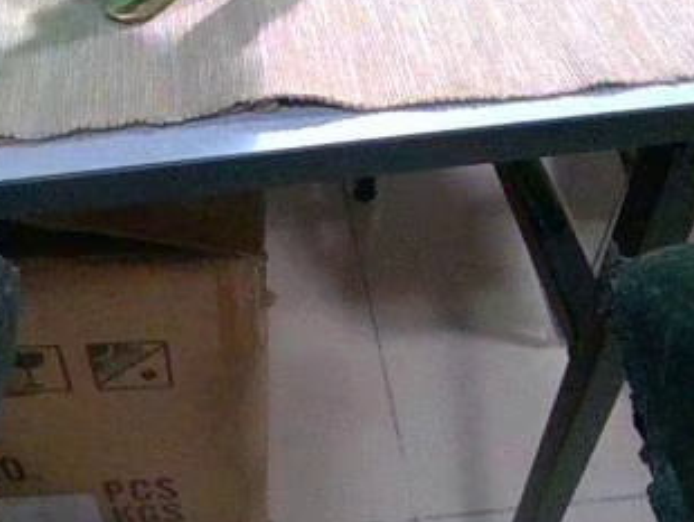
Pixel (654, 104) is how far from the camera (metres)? The camera is 0.291 m from pixel (654, 104).
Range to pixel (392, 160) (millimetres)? That's 286 mm.
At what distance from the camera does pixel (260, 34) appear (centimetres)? Approximately 30.7 cm.
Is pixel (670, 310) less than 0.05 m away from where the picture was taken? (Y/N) N.
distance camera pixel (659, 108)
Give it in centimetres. I'd estimate 29.0 cm.
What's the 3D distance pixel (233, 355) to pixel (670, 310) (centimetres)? roughly 46.8 cm
